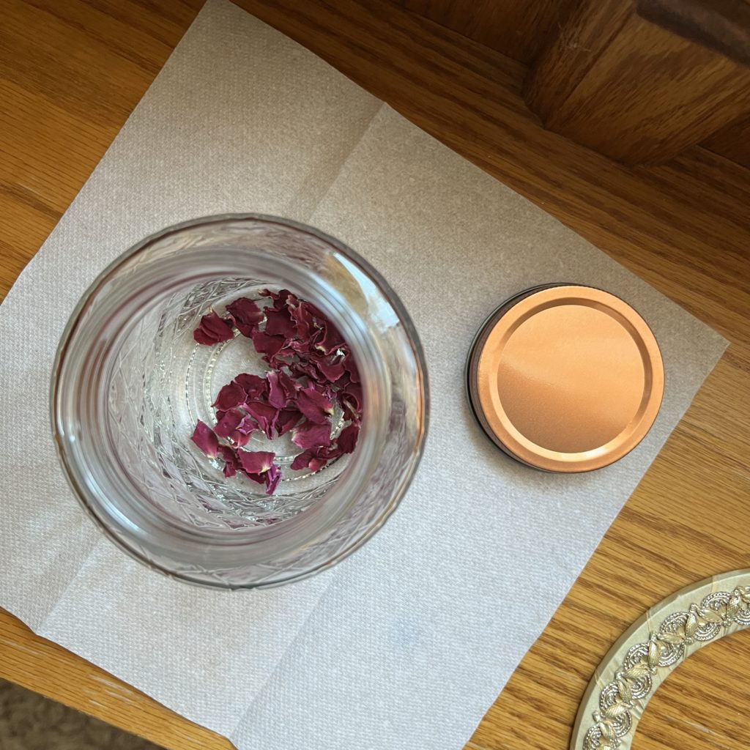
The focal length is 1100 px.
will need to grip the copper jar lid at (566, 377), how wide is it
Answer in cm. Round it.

~8 centimetres

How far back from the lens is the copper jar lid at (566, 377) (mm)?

~445 millimetres

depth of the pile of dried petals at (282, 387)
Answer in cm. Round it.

~44 centimetres

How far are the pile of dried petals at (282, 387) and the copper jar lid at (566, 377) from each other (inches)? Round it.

~5 inches

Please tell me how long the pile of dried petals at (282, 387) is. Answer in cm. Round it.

~8 centimetres

